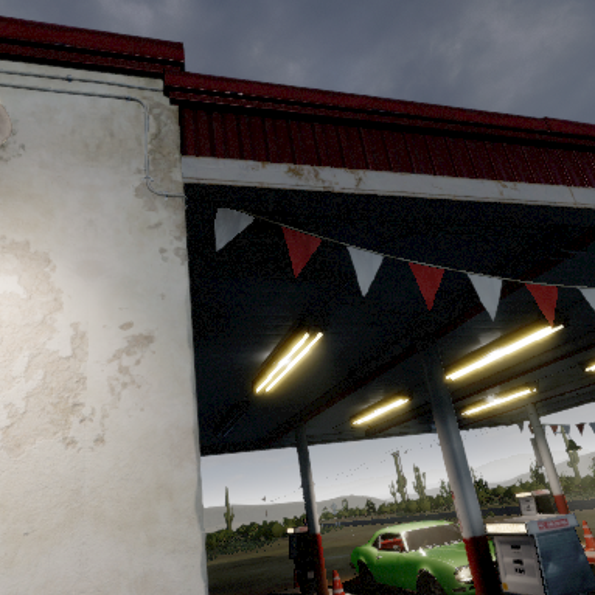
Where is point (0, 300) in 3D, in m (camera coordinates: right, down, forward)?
(-1.42, 0.01, 2.34)

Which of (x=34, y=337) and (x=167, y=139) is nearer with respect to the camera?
(x=34, y=337)

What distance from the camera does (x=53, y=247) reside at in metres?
2.52

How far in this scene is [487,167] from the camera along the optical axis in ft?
12.5

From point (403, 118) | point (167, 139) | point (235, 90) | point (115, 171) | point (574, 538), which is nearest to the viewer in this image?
point (115, 171)

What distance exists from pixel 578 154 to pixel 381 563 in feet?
33.4

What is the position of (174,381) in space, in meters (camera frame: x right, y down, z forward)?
(-0.61, 0.41, 2.43)

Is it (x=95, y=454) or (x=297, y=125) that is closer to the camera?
(x=95, y=454)

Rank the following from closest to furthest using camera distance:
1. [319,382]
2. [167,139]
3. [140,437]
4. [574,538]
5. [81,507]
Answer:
1. [81,507]
2. [140,437]
3. [167,139]
4. [574,538]
5. [319,382]

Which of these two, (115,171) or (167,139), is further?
(167,139)

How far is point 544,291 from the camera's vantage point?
392 centimetres

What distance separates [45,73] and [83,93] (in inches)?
10.0

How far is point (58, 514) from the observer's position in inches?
80.8

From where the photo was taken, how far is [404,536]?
1096 cm

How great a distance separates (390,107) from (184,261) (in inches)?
77.1

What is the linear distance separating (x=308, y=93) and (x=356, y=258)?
1.17 metres

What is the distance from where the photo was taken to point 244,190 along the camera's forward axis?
3.08 m

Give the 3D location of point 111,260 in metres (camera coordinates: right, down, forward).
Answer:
(-0.98, -0.20, 2.59)

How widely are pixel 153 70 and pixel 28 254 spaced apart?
4.77 ft

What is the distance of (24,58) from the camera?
9.56 ft

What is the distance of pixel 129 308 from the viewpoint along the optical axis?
251cm

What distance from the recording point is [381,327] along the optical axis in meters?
6.89

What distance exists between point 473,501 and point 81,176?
5606mm
